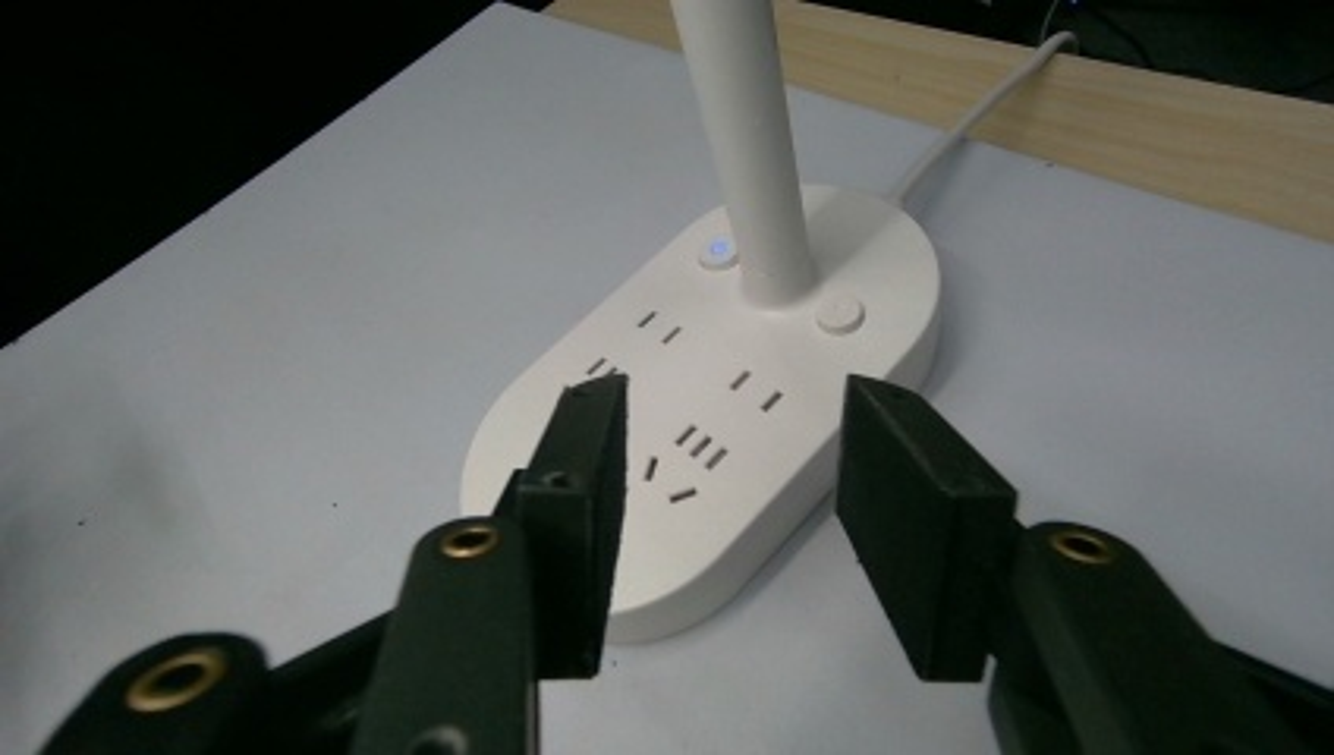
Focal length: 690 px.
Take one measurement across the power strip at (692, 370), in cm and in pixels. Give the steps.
Actual size ≈ 9.9 cm
Opposite edges: (613, 297), (826, 493)
Size in the image = √((826 - 613)² + (493 - 297)²) = 289 px
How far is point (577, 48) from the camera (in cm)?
42.1
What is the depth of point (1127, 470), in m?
0.191
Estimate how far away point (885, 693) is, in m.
0.176
